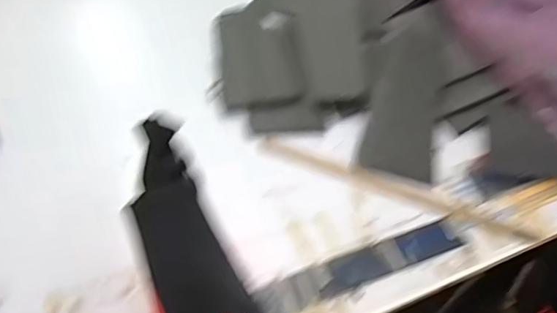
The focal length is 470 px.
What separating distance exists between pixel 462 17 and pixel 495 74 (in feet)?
0.28

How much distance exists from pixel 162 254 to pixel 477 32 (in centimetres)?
47.5

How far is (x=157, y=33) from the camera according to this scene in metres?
0.81

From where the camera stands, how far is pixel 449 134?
62.1cm

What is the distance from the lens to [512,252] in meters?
0.53

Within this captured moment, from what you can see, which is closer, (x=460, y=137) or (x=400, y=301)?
(x=400, y=301)

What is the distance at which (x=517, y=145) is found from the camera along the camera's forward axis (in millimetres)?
611

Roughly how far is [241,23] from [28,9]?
38.6 centimetres

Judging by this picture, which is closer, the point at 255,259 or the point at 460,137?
the point at 255,259

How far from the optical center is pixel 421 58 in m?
0.62

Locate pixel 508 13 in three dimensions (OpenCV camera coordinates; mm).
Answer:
(292, -182, 596)

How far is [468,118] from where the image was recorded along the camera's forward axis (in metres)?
0.63

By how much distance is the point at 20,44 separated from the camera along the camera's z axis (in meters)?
0.75

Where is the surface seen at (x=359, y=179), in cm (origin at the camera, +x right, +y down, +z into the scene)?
(9.8, 2.8, 57.6)

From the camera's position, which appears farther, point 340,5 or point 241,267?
point 340,5

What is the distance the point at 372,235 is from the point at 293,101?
21.7 centimetres

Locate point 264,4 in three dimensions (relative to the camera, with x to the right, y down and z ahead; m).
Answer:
(-0.022, -0.245, 0.754)

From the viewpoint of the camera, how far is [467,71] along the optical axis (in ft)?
2.04

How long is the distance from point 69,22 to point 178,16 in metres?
0.19

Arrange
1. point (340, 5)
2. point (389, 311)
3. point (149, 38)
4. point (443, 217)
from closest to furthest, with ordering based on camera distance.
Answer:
1. point (389, 311)
2. point (443, 217)
3. point (340, 5)
4. point (149, 38)

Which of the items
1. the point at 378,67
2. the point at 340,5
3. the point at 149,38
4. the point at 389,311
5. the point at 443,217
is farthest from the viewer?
the point at 149,38

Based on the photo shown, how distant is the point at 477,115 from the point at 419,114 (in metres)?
0.08

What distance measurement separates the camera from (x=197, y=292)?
44.7 centimetres
